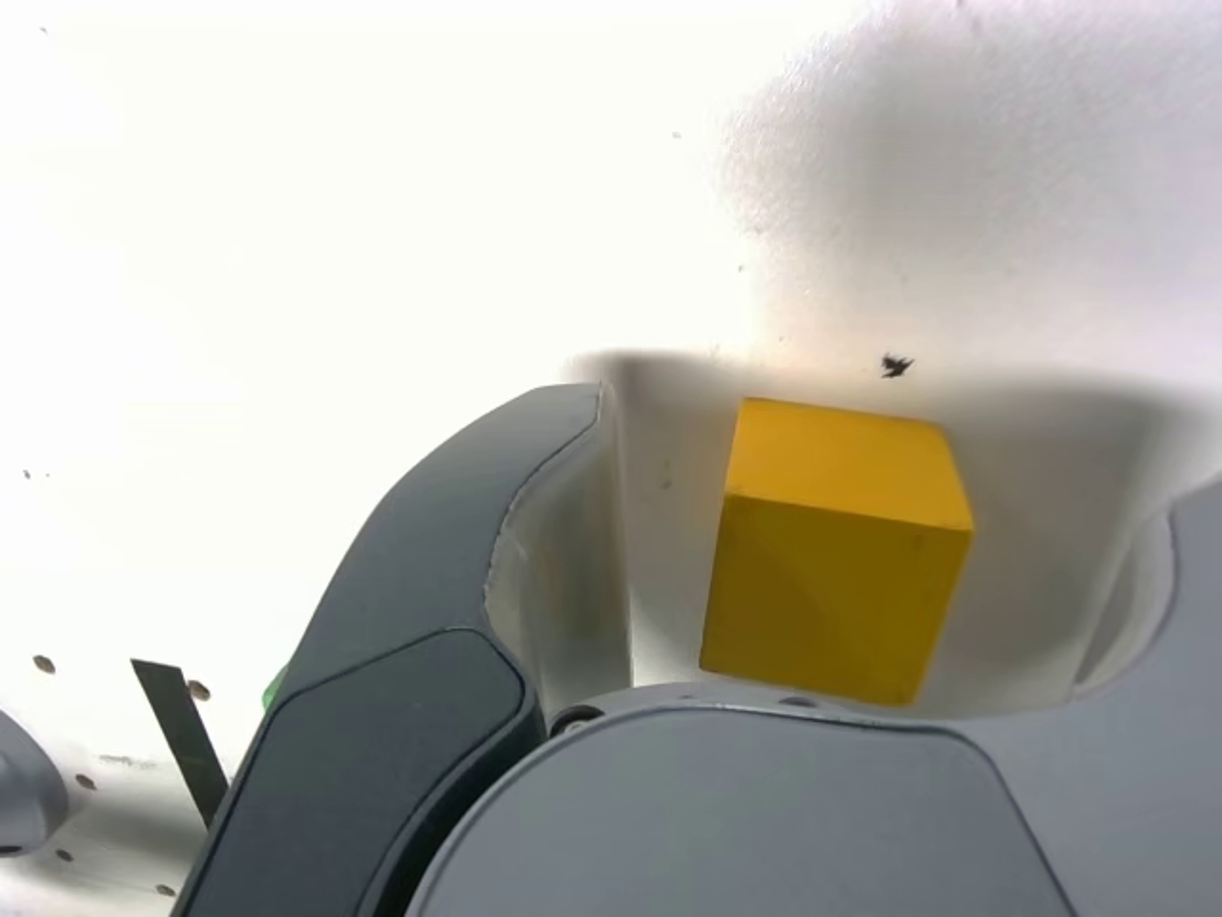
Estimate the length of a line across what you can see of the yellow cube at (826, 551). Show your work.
True size ≈ 4.0 cm
Edges: (719, 535), (962, 572)
Size in pixels = √((962 − 719)² + (572 − 535)²) = 246 px
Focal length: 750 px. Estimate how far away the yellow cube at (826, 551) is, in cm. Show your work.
Distance = focal length × true size ÷ size in pixels = 750 × 4.0 ÷ 246 = 12.2 cm
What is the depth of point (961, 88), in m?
0.123
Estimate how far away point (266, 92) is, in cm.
14.9
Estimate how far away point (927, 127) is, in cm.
12.6
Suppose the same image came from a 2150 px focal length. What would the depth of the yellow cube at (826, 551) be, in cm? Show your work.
Distance = focal length × true size ÷ size in pixels = 2150 × 4.0 ÷ 246 = 35.0 cm
